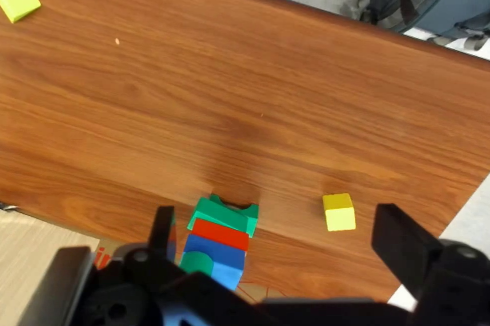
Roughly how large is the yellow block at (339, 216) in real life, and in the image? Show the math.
Physical size ≈ 4.0 cm
Edges: (337, 194), (341, 230)
Size in the image = sqrt((341 - 337)^2 + (230 - 194)^2) = 36 px
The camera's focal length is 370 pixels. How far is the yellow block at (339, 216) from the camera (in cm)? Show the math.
Depth = focal length * physical size / size in the image = 370 * 4.0 / 36 = 41.1 cm
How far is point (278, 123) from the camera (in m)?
0.391
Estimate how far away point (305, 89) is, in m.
0.369
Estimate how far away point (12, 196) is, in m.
0.500
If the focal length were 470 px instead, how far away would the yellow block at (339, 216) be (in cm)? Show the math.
Depth = focal length * physical size / size in the image = 470 * 4.0 / 36 = 52.2 cm
